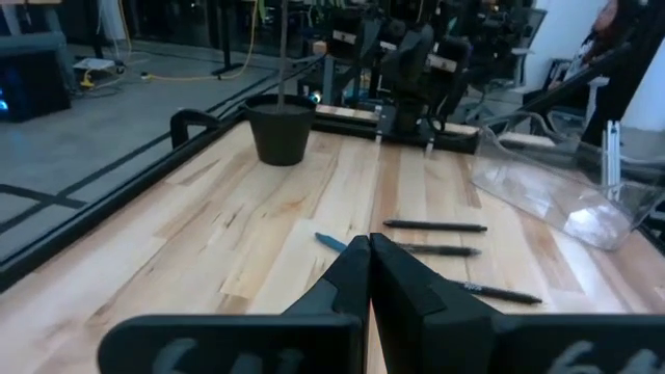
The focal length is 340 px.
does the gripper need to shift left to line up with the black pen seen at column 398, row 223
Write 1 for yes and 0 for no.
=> 0
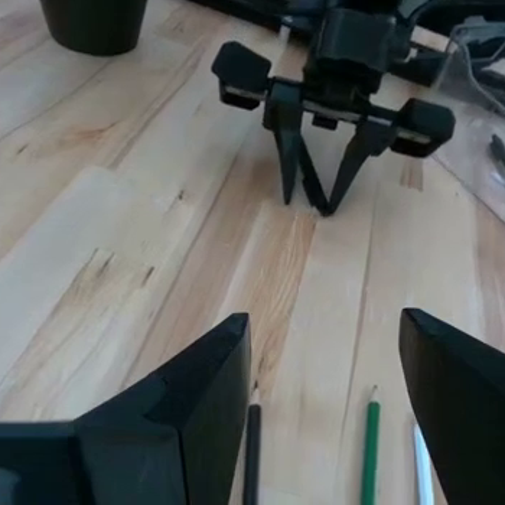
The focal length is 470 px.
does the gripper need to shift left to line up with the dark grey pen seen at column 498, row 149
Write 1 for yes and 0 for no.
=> 0
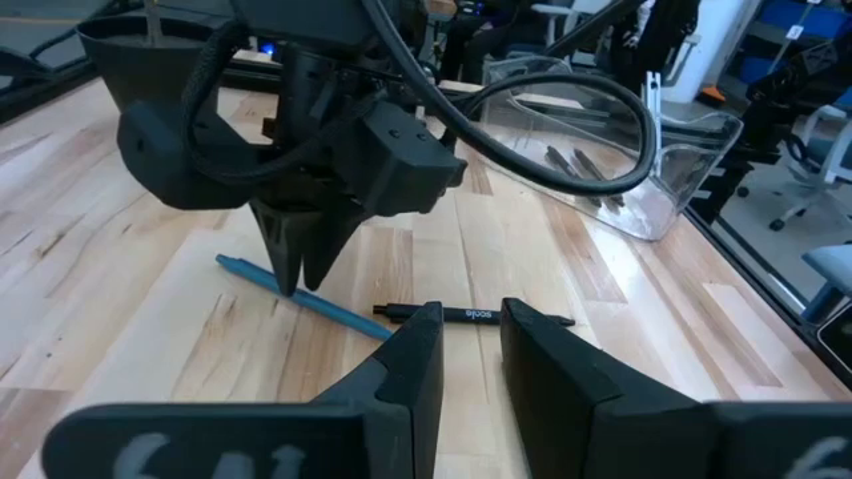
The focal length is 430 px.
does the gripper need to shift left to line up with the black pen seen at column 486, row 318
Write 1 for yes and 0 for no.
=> 0
